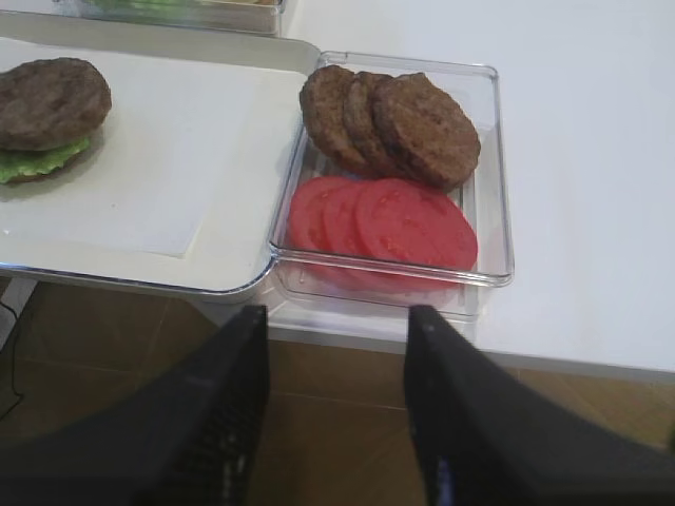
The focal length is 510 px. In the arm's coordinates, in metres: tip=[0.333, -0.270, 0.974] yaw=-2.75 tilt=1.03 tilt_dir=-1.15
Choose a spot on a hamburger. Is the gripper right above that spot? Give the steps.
Hamburger: at (55, 100)
Where the gripper would land: below the picture
Error right in the picture ≈ -0.193 m
Error up in the picture ≈ 0.237 m
Picture right, in the arm's axes = (cos(yaw), sin(yaw)) = (cos(-2.75), sin(-2.75)) = (-0.924, -0.382)
Picture up, in the arm's axes = (-sin(yaw), cos(yaw)) = (0.382, -0.924)
Move = error right * picture right + error up * picture up = -0.193 * (-0.924, -0.382) + 0.237 * (0.382, -0.924) = (0.269, -0.145) m
New position = tip + move = (0.333, -0.270) + (0.269, -0.145) = (0.602, -0.415) m
Distance to move = sqrt(0.269^2 + (-0.145)^2) = 0.306 m
Lined up (within 0.02 m)? 0.306 >= 0.02, so no
